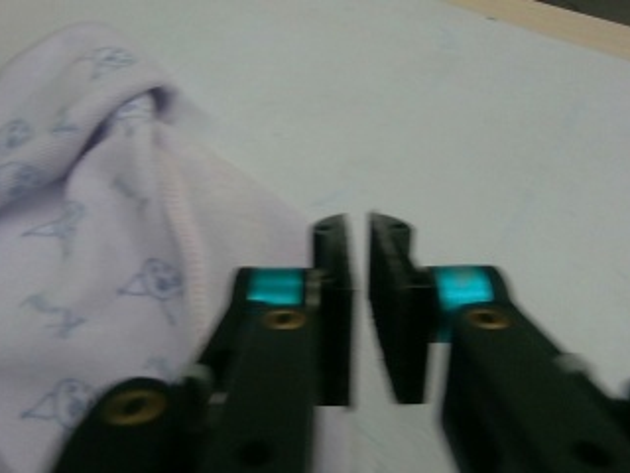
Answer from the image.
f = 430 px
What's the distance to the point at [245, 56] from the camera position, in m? 0.262 m
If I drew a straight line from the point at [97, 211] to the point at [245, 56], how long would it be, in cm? 14.6 cm
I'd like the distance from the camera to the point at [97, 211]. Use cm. 16.5 cm
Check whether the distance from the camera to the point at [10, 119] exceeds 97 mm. Yes
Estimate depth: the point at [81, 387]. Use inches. 5.0 in
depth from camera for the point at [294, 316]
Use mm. 71 mm
